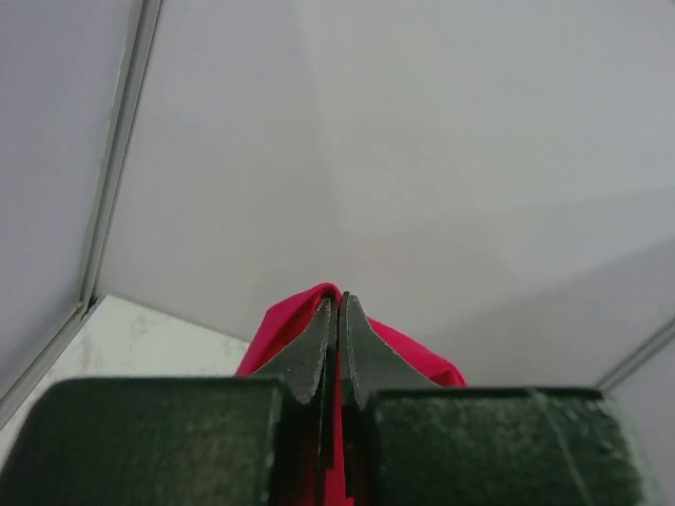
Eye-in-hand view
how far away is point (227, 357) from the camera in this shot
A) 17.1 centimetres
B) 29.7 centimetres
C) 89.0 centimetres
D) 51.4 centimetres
C
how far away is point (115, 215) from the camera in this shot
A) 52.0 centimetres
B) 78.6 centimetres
B
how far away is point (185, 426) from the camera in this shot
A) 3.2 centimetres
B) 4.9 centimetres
A
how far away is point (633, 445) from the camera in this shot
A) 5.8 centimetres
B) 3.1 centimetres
B
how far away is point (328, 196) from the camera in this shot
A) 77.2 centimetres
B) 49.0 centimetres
A
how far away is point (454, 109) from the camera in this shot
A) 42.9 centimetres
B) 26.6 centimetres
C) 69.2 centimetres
C
